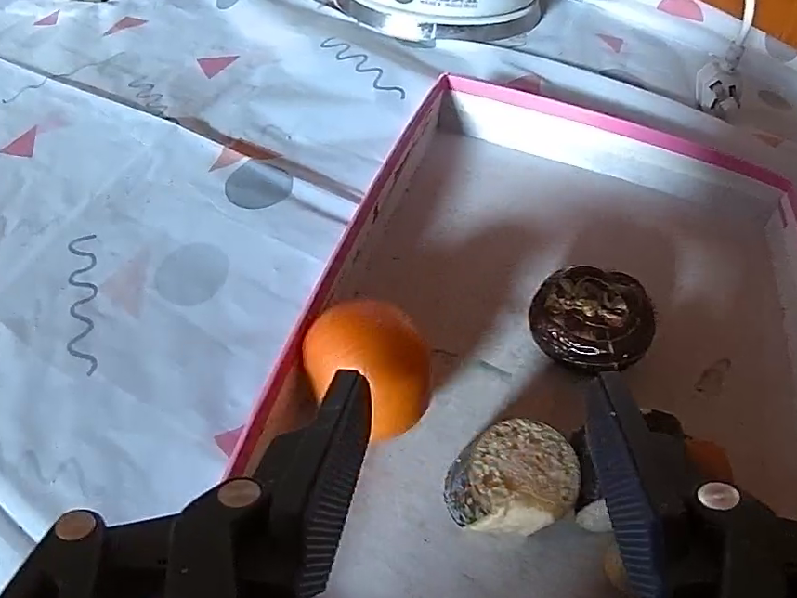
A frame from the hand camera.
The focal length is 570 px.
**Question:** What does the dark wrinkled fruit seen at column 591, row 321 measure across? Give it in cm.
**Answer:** 4.4 centimetres

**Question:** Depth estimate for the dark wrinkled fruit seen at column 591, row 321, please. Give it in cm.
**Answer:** 18.6 centimetres

